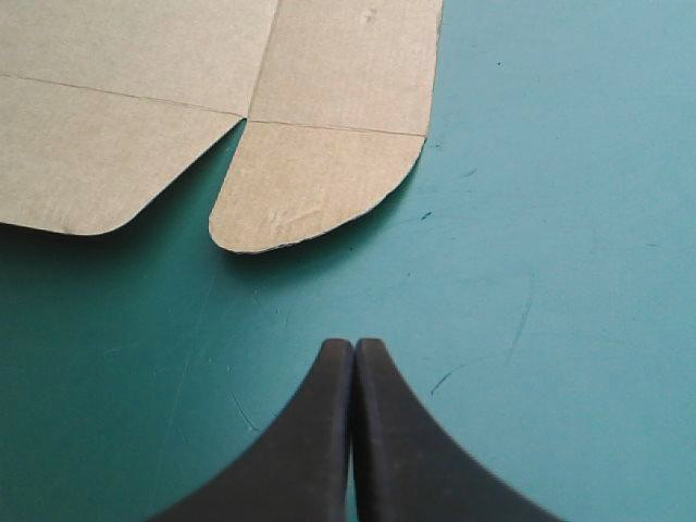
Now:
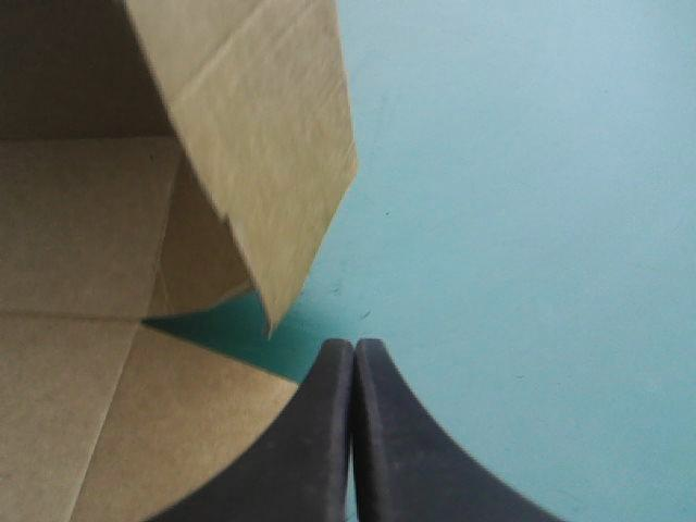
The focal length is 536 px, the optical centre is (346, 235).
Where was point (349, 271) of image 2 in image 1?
[451, 124]
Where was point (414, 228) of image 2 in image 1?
[530, 78]
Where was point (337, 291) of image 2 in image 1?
[436, 146]
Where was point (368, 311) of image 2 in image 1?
[471, 168]
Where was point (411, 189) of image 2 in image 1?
[528, 33]
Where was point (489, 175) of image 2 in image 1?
[626, 17]
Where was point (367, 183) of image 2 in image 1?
[474, 26]
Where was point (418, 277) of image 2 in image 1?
[532, 133]
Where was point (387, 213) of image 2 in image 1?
[498, 61]
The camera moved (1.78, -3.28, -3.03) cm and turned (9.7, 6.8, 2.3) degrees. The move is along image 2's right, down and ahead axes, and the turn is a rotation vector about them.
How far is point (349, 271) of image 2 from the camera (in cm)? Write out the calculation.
Match in image 1: (451, 124)
Lens distortion: small
Corrected for the turn = (451, 124) rotated by (-9.7, -6.8, -2.3) degrees = (382, 215)
Parallax in y = 215 − 271 = -56 px
Pixels from centre = 215 − 235 = -20 px
Depth = (focal length × move down − pixels from centre × move ahead) / parallax = (536 × (-3.28) − (-20) × (-3.03)) / (-56) = (-1758.08 − 60.6) / (-56) = -1818.68 / (-56) = 32.5 cm
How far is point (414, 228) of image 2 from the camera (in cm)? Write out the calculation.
Match in image 1: (530, 78)
Lens distortion: small
Corrected for the turn = (530, 78) rotated by (-9.7, -6.8, -2.3) degrees = (452, 171)
Parallax in y = 171 − 228 = -57 px
Pixels from centre = 171 − 235 = -64 px
Depth = (focal length × move down − pixels from centre × move ahead) / parallax = (536 × (-3.28) − (-64) × (-3.03)) / (-57) = (-1758.08 − 193.92) / (-57) = -1952 / (-57) = 34.2 cm
